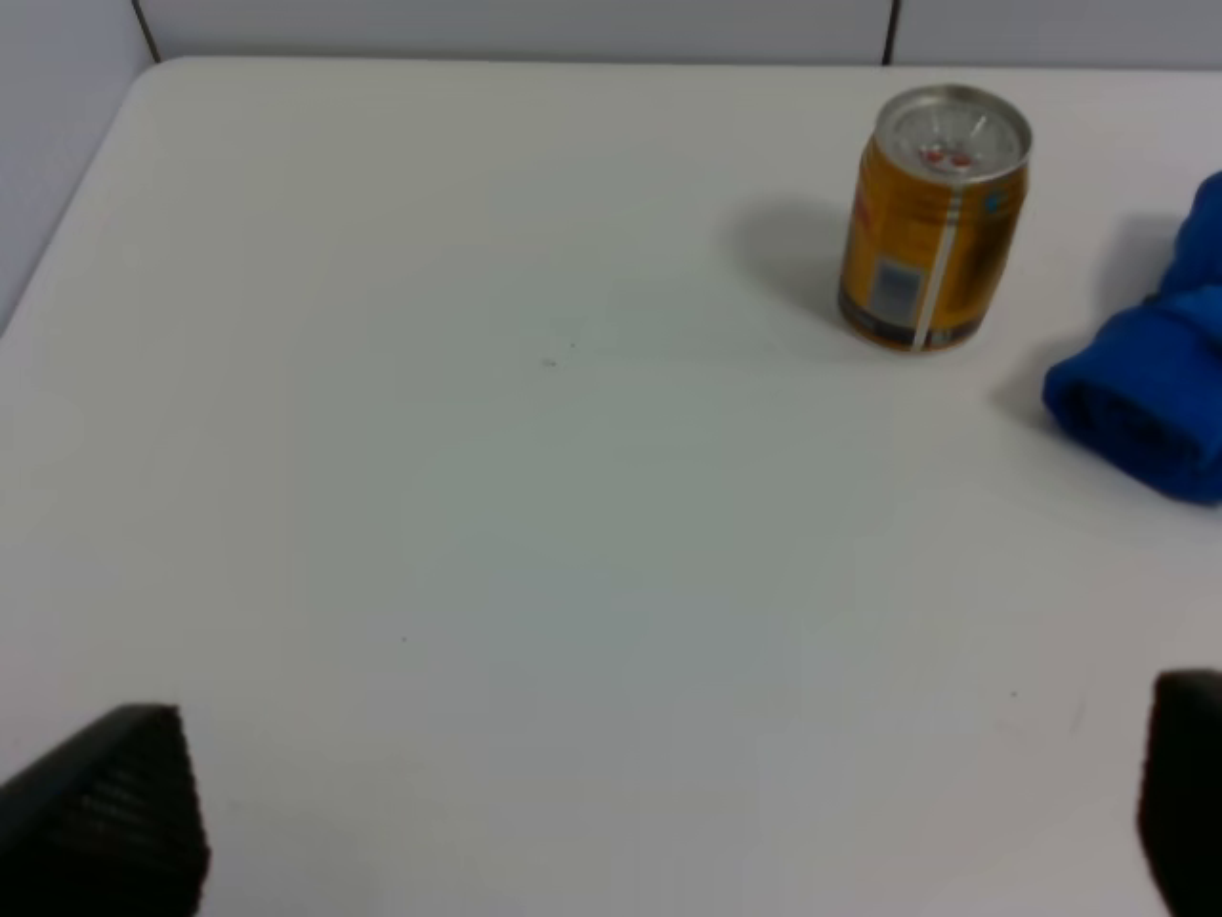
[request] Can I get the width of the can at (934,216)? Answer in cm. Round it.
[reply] Probably around 6cm.
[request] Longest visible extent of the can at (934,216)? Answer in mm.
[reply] Probably 109mm.
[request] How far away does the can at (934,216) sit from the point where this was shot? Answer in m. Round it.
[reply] Depth: 0.45m.
